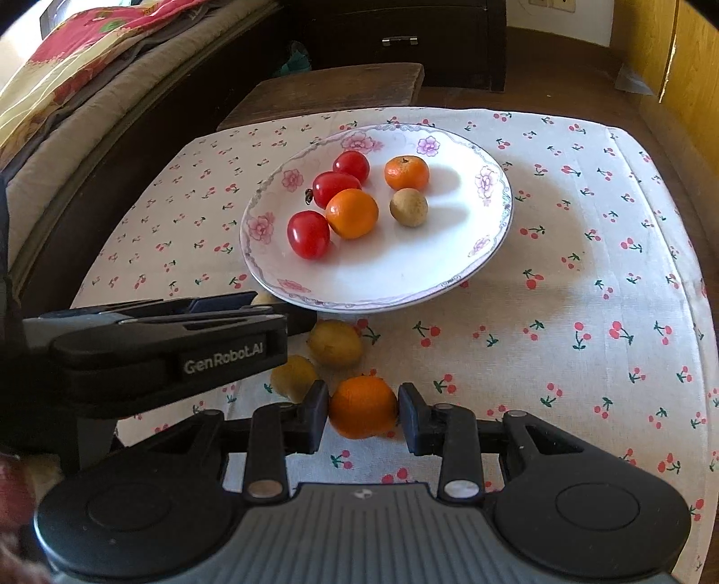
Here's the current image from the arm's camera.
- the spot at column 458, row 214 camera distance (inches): 8.6
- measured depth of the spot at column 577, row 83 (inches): 28.5
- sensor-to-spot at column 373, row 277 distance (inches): 8.2
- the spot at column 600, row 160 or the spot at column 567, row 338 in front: spot at column 567, row 338
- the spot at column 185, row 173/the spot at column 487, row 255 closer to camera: spot at column 487, row 255
